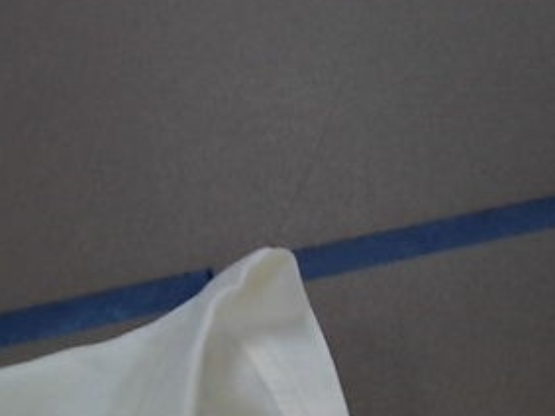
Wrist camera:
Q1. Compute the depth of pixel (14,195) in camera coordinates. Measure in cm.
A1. 25.1 cm.

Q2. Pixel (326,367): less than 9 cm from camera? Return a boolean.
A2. False

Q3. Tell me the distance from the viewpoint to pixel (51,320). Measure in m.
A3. 0.226 m.

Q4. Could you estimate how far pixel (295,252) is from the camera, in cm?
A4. The camera is 24.3 cm from pixel (295,252).

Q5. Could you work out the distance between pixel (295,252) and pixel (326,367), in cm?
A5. roughly 4.4 cm

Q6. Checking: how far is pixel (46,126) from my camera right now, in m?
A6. Roughly 0.267 m.

